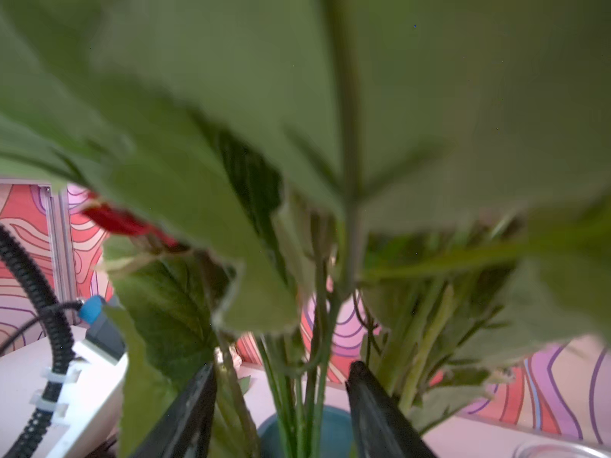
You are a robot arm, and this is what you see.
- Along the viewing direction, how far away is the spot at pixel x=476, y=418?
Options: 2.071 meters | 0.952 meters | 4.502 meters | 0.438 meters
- 0.438 meters
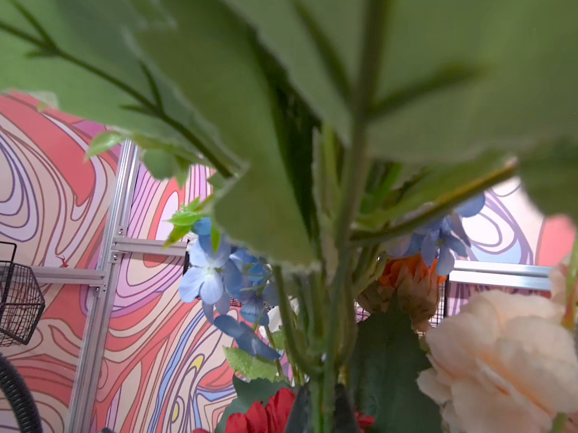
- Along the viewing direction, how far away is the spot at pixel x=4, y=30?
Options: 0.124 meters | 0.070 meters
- 0.070 meters
